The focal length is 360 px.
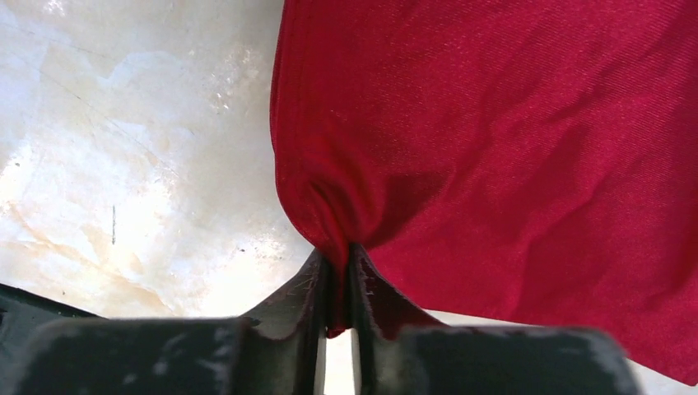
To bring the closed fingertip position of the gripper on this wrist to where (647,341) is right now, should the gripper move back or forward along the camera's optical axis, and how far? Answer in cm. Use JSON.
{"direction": "forward", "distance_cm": 3.4}

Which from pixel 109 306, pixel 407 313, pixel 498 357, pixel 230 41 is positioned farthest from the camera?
pixel 109 306

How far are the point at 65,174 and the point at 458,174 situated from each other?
0.453 ft

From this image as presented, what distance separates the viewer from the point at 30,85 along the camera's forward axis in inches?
4.08

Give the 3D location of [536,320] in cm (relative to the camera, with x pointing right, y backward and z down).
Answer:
(9.4, -17.7, 6.1)

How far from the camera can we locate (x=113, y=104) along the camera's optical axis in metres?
0.109

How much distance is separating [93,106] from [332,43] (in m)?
0.076

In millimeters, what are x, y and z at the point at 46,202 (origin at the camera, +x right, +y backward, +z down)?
(-110, -128, 1)

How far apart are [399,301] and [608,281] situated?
5.26 inches

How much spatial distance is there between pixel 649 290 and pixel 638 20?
12.7 cm

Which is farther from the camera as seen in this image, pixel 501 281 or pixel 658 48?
pixel 501 281

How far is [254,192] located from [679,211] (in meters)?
0.168

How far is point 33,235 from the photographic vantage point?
136mm

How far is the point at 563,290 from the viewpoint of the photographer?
166 millimetres

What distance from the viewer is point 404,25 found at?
100mm

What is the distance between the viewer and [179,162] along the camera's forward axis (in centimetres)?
12.2

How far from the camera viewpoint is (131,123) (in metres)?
0.112

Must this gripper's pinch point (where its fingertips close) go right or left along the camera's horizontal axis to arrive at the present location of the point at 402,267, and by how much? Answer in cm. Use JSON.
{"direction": "right", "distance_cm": 2.7}

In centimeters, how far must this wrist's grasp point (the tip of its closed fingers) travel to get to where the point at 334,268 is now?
3.3

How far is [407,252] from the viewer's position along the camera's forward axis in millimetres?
148

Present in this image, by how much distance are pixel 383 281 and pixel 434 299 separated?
7.7 cm

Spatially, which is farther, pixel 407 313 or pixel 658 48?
pixel 658 48

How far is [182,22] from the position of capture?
3.80 inches

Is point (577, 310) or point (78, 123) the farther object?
point (577, 310)

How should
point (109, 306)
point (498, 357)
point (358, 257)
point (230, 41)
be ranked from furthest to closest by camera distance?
point (109, 306) > point (358, 257) > point (230, 41) > point (498, 357)

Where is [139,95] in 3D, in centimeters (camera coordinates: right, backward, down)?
(-6.4, -10.7, -3.2)

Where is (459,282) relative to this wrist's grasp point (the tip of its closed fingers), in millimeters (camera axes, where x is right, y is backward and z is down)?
(54, -12, 17)
